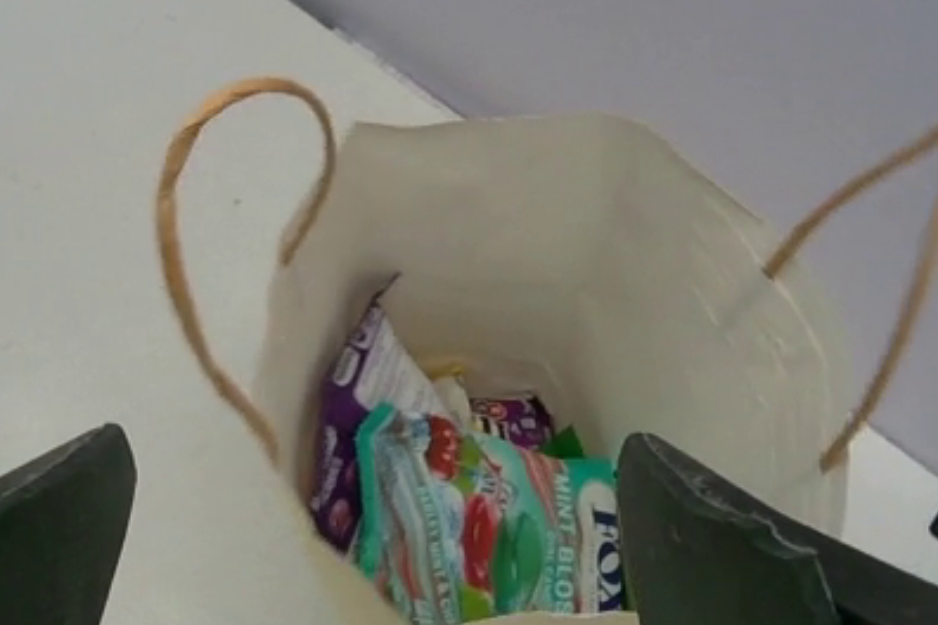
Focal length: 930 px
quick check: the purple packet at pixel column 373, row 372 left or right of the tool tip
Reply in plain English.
Relative to my fingers, the purple packet at pixel column 373, row 372 is on my left.
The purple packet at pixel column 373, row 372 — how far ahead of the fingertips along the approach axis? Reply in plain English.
Ignoring sideways offset, the purple packet at pixel column 373, row 372 is ahead of the fingertips along the gripper's pointing direction by 7.1 inches.
